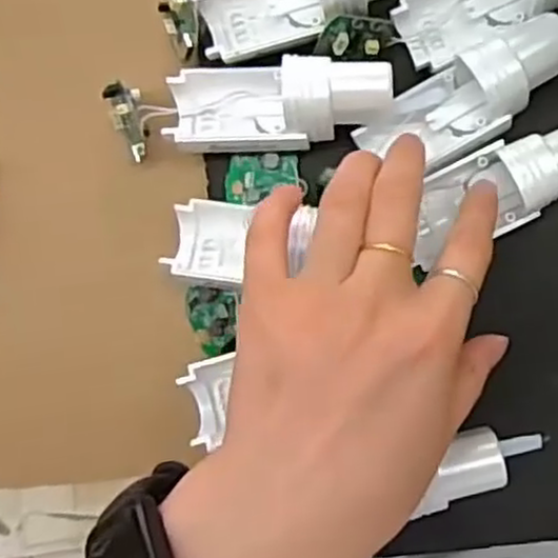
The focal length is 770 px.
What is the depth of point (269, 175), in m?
0.321
